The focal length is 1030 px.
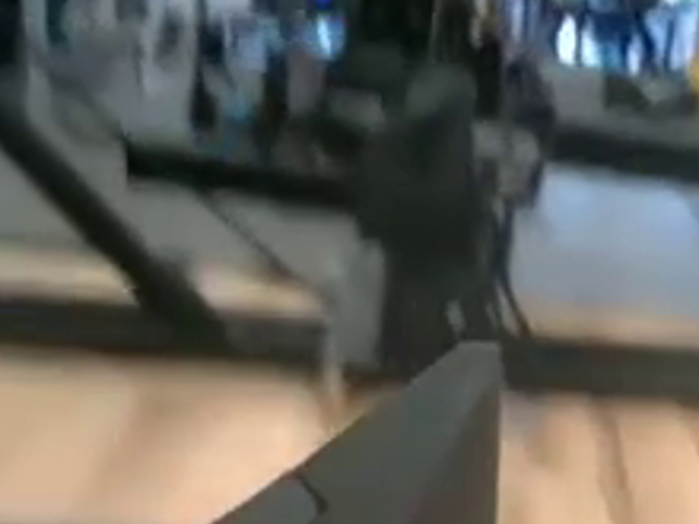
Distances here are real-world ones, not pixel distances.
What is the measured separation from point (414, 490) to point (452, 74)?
454mm

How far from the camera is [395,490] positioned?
7.2cm

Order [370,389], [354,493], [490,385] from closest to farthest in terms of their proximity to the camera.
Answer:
[354,493] < [490,385] < [370,389]

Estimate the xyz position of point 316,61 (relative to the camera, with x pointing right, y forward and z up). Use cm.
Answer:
(-1.4, 51.9, 9.9)

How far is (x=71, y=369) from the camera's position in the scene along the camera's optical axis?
0.707 metres

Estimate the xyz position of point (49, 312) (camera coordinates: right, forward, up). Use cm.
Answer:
(-19.5, 75.6, -3.3)

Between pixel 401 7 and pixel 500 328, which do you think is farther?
pixel 500 328

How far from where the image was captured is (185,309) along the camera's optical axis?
72.7cm

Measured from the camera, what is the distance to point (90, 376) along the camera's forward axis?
0.698 metres

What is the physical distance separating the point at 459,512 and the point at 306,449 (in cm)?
54.6

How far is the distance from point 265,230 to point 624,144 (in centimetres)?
35.9

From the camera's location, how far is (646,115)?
3.395 feet

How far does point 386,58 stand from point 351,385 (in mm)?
251

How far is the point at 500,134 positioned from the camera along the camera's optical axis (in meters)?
0.531

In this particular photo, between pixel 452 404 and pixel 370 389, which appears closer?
pixel 452 404

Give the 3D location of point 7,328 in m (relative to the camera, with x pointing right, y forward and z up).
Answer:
(-0.215, 0.737, -0.042)

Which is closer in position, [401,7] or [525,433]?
[401,7]

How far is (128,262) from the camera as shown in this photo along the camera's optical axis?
28.10 inches

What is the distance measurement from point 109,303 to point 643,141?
52.1 cm

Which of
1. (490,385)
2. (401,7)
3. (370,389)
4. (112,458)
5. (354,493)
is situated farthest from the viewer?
(370,389)

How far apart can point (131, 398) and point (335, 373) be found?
0.405 feet

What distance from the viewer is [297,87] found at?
0.515 m

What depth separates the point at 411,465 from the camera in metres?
0.076
